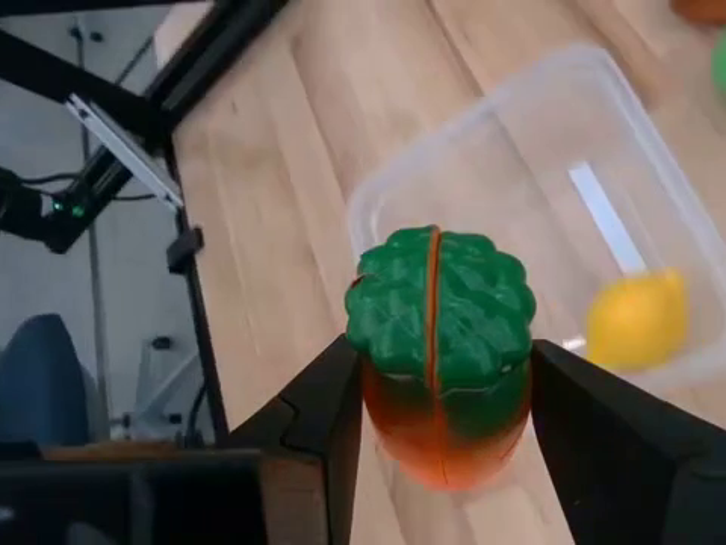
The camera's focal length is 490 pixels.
the toy carrot at [440, 356] camera depth = 9 cm
proximity winner the surface at [415, 430] vs the surface at [17, 77] = The surface at [415, 430]
closer: the surface at [403, 336] or the surface at [313, 350] = The surface at [403, 336]
extra depth of the surface at [383, 473] over the surface at [386, 441] = 24 cm
depth reading for the surface at [68, 156] = 287 cm
